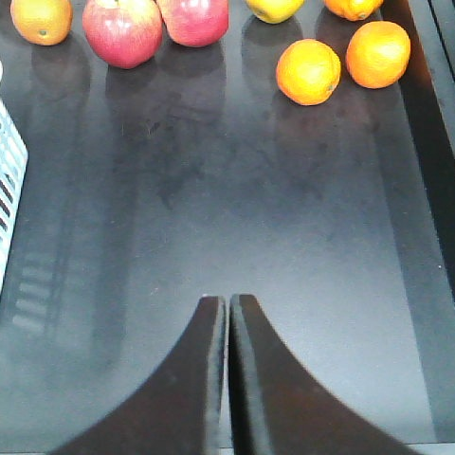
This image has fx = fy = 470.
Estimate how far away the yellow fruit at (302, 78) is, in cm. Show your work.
Actual span: about 7.0 cm
Edges: (290, 97), (326, 45)
Span in pixels = sqrt((326 - 290)^2 + (97 - 45)^2) = 63 px
Depth = focal length * actual span / span in pixels = 470 * 7.0 / 63 = 52.2 cm
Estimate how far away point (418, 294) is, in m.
0.476
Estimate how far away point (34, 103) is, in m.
0.592
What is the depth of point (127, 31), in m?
0.559
